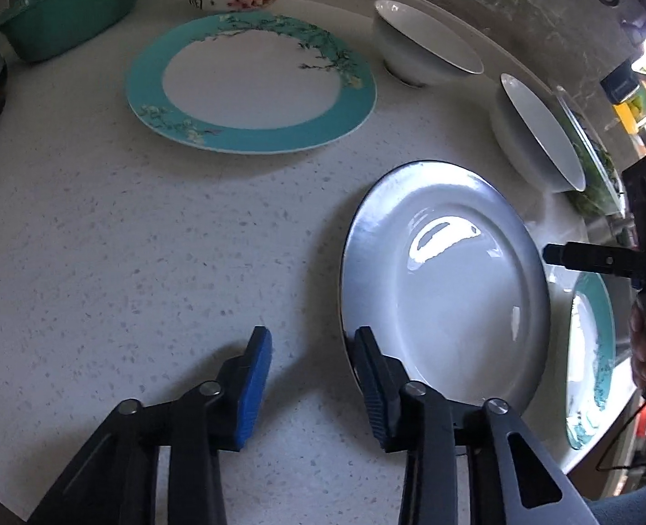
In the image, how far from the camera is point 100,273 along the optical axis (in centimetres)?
10.5

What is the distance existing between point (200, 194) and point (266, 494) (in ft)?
0.507

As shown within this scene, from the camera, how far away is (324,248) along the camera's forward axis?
140 millimetres

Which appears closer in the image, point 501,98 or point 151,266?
point 151,266

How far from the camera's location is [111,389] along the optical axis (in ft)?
0.307

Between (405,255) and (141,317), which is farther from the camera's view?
(405,255)

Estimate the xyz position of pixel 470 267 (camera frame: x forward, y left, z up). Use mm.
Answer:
(162, -95, -3)

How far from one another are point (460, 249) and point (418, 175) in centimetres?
5.3

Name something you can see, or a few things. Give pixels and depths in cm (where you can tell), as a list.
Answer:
- green tub (61, 13)
- teal-rimmed floral plate (252, 81): 15.2 cm

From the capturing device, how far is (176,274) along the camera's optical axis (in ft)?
0.382

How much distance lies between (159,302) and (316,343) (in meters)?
0.076

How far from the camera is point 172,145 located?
0.436 ft

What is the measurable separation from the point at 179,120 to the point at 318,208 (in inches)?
3.78

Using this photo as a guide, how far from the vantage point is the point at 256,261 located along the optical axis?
0.423 feet

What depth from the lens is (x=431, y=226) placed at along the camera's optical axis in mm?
159

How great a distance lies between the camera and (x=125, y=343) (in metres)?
0.102

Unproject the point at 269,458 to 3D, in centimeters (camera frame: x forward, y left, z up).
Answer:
(10.7, 2.5, -9.2)

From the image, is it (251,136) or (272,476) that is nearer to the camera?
(272,476)
